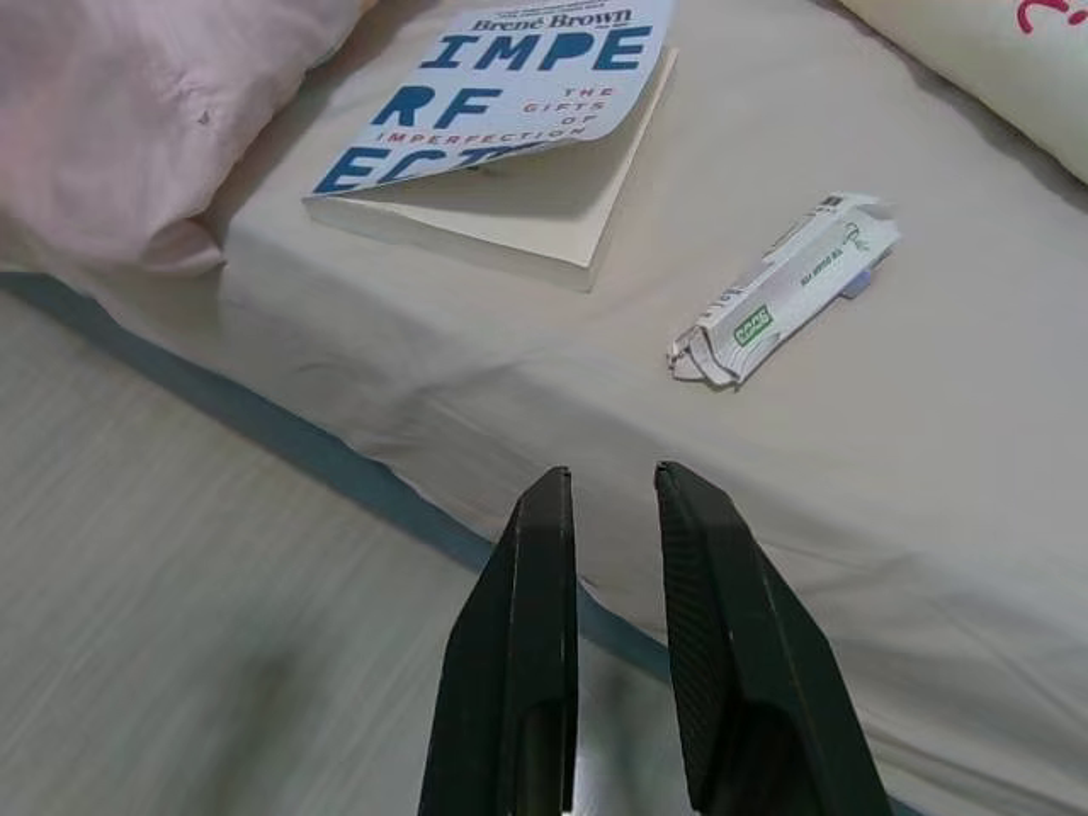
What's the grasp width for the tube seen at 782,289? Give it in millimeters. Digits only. 33
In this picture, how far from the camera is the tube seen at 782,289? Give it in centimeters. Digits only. 29.6
